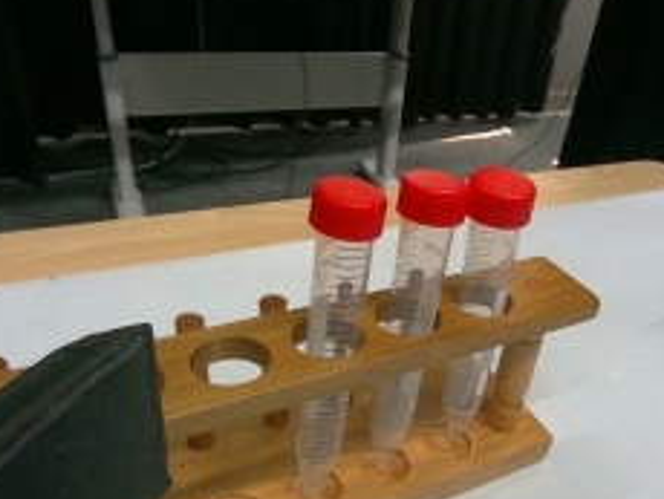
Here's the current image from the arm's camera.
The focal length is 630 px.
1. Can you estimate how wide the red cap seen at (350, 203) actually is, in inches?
Looks like 0.7 in.
